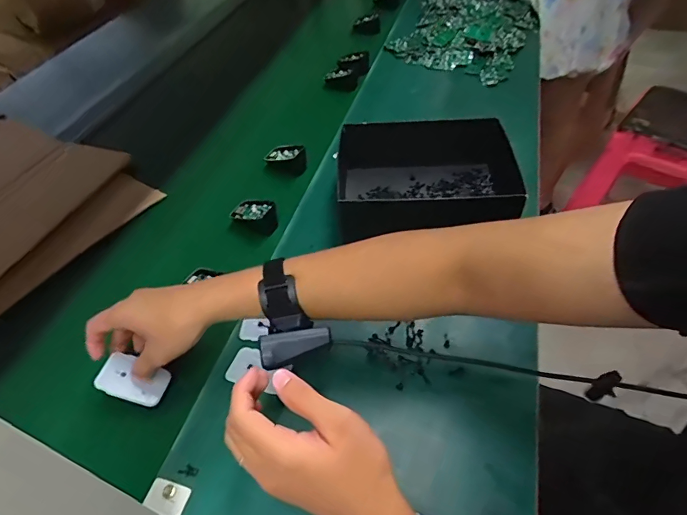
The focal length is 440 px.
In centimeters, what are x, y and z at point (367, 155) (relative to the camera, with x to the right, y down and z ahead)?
(3.9, -16.3, 70.9)

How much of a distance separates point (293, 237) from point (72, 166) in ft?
1.62

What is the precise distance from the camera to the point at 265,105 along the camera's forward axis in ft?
5.18

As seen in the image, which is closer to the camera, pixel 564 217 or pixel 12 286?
pixel 564 217

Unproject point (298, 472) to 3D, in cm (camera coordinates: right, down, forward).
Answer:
(-3.1, 14.6, 29.8)

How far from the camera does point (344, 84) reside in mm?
930

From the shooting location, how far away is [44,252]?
0.71 metres

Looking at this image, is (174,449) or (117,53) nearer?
(174,449)

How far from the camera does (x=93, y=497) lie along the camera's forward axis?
28.5 centimetres

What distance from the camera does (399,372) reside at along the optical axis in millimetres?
482

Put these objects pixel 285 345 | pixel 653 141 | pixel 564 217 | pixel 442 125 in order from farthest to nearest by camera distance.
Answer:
pixel 653 141
pixel 442 125
pixel 285 345
pixel 564 217

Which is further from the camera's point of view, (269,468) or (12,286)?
(12,286)

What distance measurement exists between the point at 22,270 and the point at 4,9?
1.69 m

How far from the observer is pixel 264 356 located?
0.41 meters

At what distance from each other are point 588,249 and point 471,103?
0.75m

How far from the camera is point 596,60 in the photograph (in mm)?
1156

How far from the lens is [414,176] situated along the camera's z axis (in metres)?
0.71

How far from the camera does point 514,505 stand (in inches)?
15.38

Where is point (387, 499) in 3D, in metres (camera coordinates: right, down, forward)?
(0.031, 0.169, 0.307)

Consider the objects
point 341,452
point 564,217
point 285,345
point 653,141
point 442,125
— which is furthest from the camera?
point 653,141

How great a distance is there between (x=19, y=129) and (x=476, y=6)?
3.528 feet

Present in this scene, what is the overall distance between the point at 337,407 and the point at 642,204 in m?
0.25

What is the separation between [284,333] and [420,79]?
738mm
